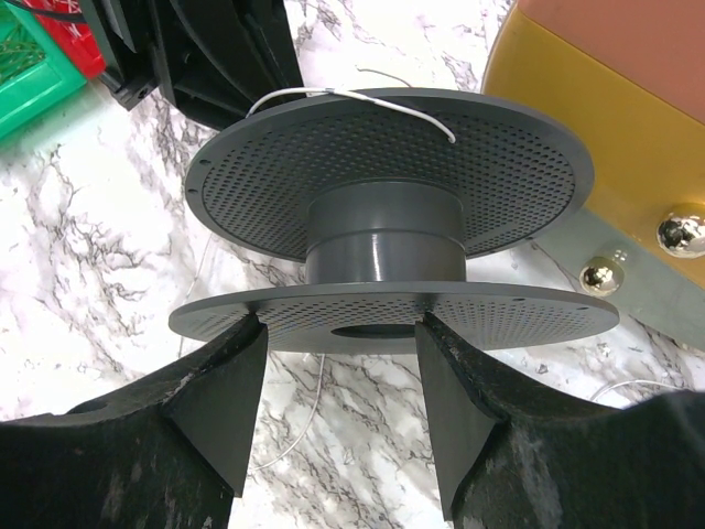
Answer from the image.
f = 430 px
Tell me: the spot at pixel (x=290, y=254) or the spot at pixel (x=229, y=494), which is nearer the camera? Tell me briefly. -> The spot at pixel (x=229, y=494).
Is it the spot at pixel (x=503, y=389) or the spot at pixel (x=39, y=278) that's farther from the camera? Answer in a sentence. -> The spot at pixel (x=39, y=278) is the more distant one.
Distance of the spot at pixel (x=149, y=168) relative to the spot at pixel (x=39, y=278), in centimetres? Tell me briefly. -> roughly 12.7cm
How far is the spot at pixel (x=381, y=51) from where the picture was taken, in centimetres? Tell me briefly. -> Approximately 38.2cm.
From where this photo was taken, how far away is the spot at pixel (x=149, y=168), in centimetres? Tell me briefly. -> About 37.0cm from the camera.
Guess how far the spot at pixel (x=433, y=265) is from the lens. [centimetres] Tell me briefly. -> Estimated at 16.8cm.
